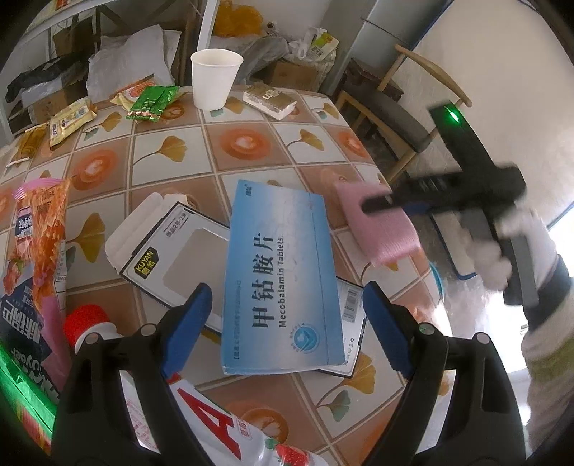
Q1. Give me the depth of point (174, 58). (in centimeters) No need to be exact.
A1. Approx. 88 centimeters.

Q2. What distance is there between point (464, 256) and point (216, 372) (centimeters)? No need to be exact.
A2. Approx. 137 centimeters.

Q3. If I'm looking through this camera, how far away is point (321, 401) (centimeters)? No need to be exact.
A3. Approx. 14 centimeters.

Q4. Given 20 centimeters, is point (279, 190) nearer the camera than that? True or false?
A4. True.

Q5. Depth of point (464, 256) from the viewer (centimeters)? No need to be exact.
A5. Approx. 98 centimeters.

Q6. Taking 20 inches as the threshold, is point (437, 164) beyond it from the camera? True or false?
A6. True.

